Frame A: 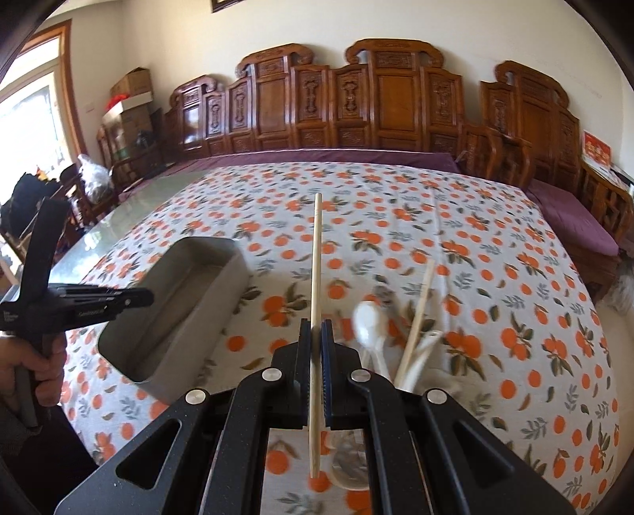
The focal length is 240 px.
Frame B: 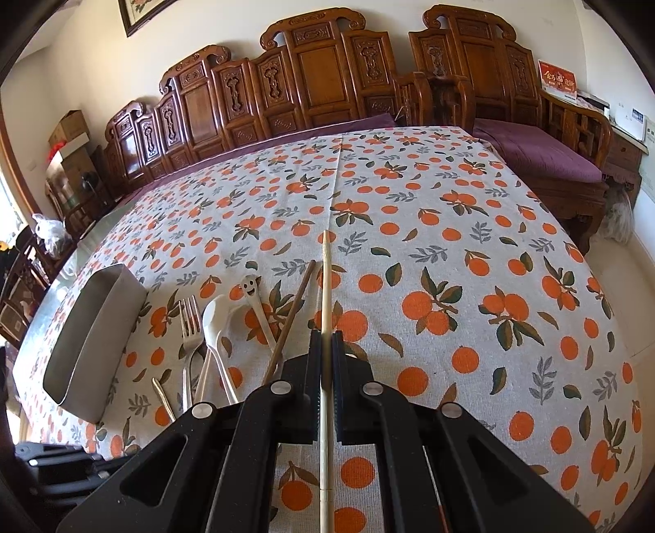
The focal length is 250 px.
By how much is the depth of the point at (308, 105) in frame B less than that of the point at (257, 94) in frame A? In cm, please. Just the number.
17.6
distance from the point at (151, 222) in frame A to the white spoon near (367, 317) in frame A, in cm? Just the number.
57.8
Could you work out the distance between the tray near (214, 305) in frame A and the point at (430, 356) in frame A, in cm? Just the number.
22.3
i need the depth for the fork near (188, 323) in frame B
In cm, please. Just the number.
23.0
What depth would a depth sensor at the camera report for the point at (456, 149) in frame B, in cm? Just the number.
38.2
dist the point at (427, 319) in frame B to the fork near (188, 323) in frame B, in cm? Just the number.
22.4
